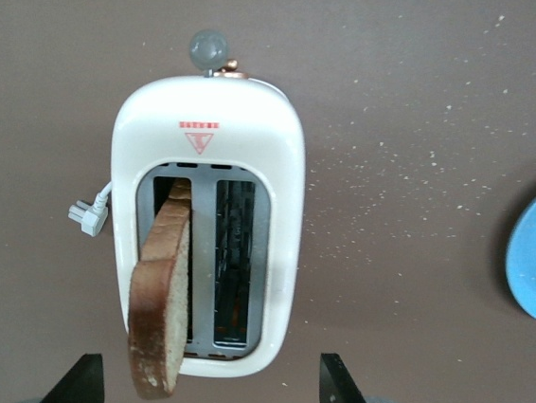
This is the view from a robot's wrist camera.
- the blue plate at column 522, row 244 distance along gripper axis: 22 cm.
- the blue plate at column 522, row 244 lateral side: Right.
